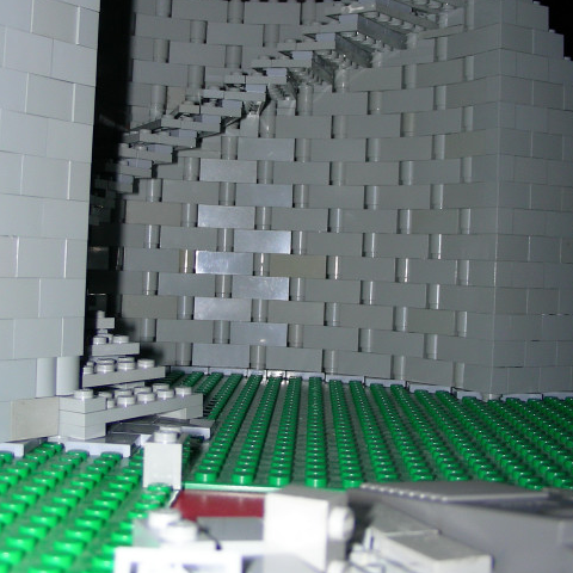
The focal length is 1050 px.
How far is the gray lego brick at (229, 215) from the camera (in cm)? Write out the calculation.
Edge pixels: (197, 216), (254, 218)
Real span ≈ 2.4 cm
Span in pixels = √((254 - 197)² + (218 - 216)²) = 57 px
Depth = focal length · real span / span in pixels = 1050 · 2.4 / 57 = 44.2 cm
